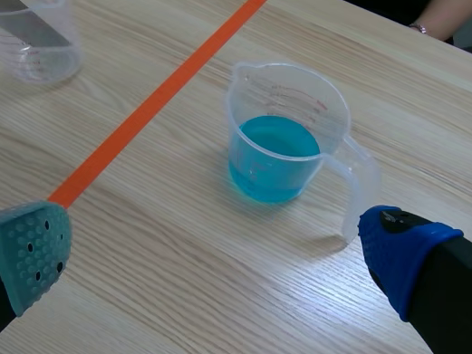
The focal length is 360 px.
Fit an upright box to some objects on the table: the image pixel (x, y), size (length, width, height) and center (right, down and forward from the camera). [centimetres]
1. clear plastic measuring cup: [285, 121], [12.9, 9.2, 8.5], [5.3, -2.2, 29.9] cm

